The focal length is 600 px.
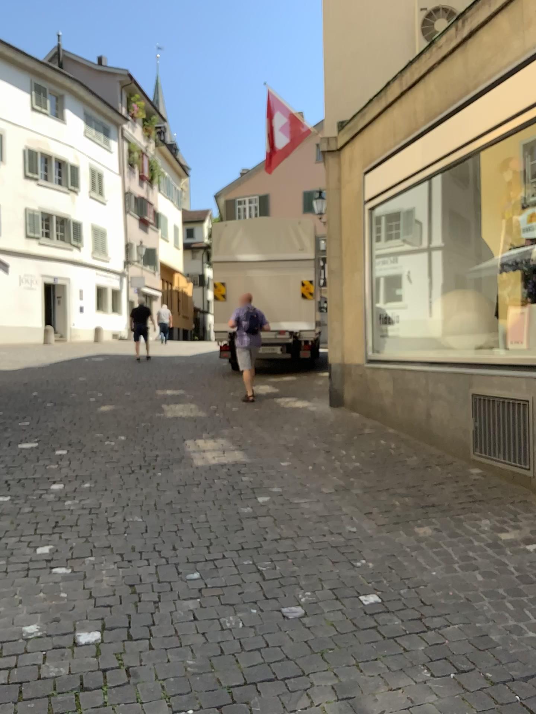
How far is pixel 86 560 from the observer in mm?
3346

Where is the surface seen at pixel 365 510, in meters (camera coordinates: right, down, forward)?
(0.68, 1.09, 4.22)

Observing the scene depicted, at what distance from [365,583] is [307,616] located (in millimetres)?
479

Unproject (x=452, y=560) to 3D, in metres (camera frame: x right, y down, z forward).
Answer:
(1.05, 1.18, 3.43)

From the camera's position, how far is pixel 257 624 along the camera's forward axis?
8.95 feet

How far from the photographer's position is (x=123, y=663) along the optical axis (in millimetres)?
2393

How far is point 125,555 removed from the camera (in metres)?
3.44

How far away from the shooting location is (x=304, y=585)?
3113 millimetres

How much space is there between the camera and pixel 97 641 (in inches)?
100

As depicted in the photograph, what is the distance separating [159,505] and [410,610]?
2071 millimetres

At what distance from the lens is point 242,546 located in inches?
141

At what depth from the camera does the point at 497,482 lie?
188 inches

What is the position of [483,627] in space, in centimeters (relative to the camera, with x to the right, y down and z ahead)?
(97, 124, 273)

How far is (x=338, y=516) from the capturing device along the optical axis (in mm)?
4113
